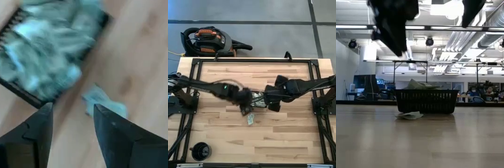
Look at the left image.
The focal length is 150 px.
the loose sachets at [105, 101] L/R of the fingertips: Right.
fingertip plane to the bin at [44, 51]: 8.6 centimeters.
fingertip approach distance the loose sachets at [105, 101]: 12.7 centimeters.
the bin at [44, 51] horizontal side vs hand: Left.
